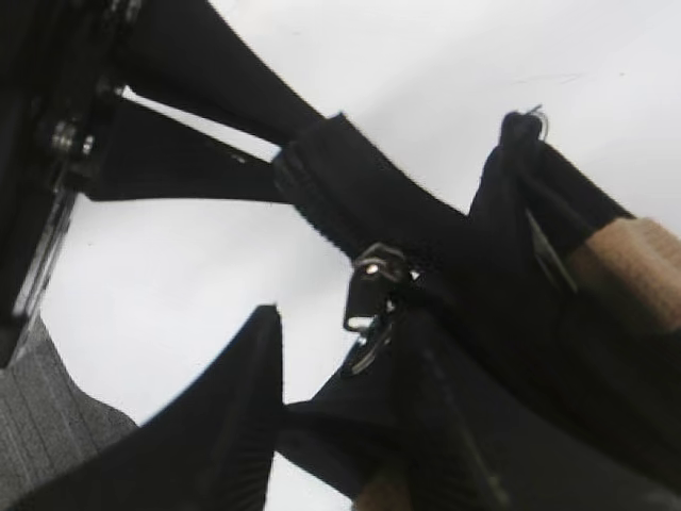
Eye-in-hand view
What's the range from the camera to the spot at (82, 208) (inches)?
13.8 in
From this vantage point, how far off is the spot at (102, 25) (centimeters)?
10.4 cm
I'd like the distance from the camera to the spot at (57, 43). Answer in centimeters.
9.9 cm
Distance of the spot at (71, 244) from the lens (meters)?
0.347 m
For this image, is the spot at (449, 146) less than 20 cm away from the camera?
No
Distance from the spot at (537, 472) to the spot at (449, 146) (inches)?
10.3 in
